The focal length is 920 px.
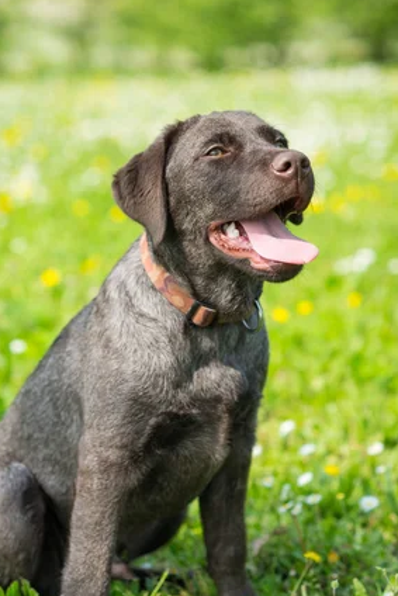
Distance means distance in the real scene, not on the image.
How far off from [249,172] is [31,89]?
18.0 meters

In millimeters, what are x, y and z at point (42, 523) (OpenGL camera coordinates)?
(-585, -845, -3472)

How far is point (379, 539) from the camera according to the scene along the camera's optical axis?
3912mm

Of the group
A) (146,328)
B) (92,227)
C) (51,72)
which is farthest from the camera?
(51,72)

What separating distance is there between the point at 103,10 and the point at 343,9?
9.73 metres

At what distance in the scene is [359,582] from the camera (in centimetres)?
336

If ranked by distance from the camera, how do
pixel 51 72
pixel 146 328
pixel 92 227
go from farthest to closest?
pixel 51 72
pixel 92 227
pixel 146 328

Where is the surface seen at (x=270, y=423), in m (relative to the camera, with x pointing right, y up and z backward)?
(0.39, -0.68, -5.02)

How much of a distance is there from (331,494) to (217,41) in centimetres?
2716

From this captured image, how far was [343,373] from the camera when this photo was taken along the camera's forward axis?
5.44 m

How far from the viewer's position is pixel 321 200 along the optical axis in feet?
28.5

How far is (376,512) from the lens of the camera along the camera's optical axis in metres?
4.15

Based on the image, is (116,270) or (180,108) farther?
(180,108)

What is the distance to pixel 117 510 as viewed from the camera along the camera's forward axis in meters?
3.20

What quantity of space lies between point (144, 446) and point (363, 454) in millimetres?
1873

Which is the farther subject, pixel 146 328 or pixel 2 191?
pixel 2 191

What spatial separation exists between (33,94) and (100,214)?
11.0 meters

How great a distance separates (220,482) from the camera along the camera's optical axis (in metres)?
3.53

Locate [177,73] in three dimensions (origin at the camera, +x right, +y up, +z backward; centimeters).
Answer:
(-61, 651, -2660)

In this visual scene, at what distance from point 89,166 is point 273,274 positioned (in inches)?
294

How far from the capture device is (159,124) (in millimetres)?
12697

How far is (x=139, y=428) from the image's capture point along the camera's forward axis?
10.2ft
